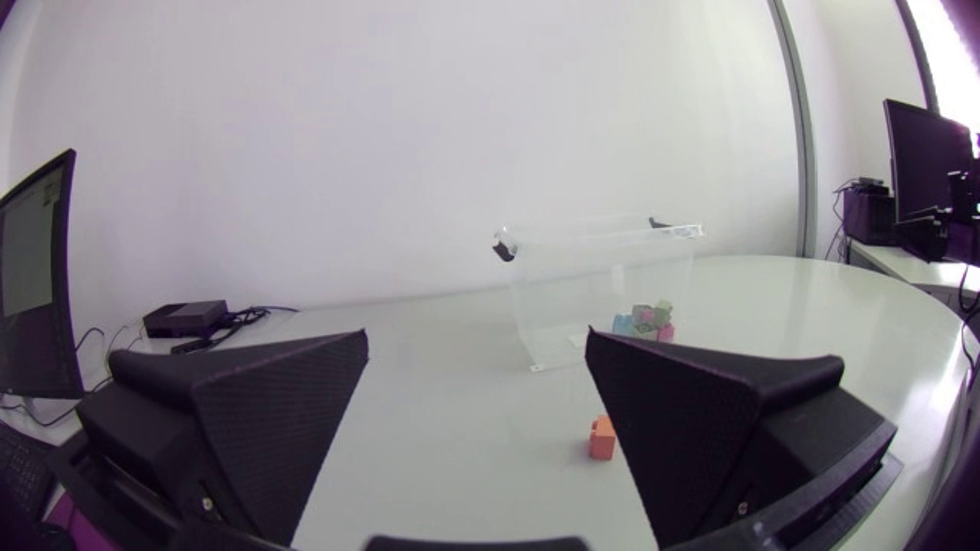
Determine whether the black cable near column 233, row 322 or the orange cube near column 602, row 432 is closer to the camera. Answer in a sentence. The orange cube is closer.
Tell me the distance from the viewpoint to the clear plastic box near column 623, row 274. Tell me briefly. 42.9 cm or so.
